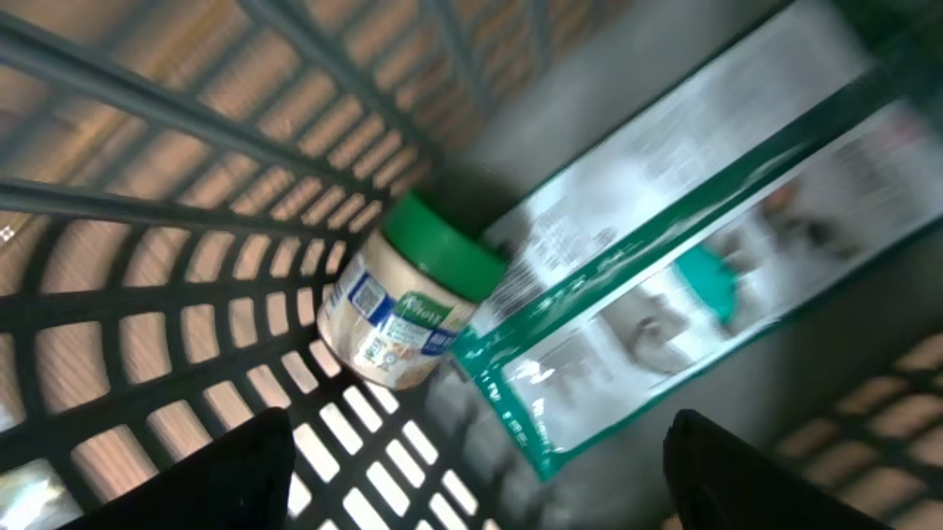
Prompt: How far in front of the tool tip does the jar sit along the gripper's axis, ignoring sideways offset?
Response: 119 millimeters.

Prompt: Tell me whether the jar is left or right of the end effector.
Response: Left.

